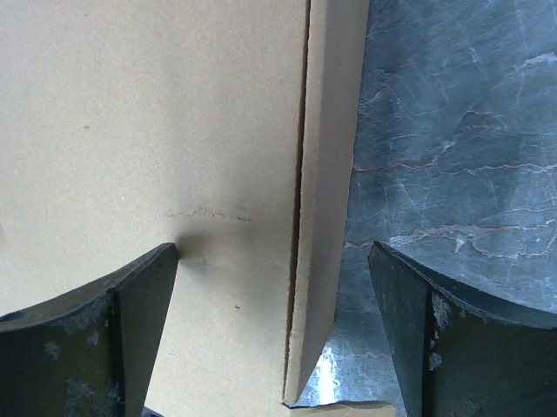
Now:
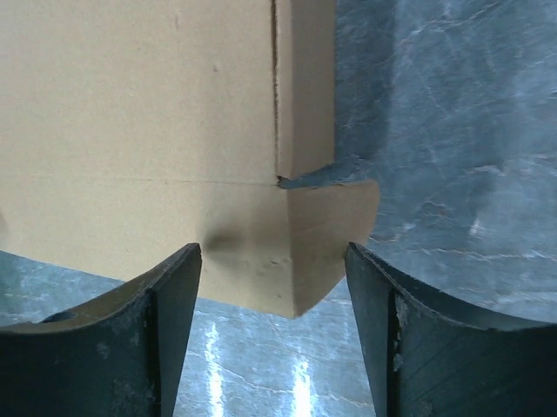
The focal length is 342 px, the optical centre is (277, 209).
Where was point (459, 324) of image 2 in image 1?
on the gripper
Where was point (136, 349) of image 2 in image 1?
on the gripper
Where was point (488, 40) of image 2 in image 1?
out of view
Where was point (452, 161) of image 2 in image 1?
[497, 56]
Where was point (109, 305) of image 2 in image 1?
on the gripper
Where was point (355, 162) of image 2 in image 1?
[381, 77]
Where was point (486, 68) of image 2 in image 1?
out of view
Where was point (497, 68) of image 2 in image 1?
out of view
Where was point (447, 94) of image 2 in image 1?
out of view
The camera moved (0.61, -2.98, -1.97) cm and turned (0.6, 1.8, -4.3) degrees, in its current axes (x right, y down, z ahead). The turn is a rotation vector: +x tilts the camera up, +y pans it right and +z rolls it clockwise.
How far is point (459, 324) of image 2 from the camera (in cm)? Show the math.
Match in image 1: it moves with the camera, so can't triangulate
Depth ≈ 6.2 cm
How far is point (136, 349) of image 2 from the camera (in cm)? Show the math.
Match in image 1: it moves with the camera, so can't triangulate
Depth ≈ 8.1 cm
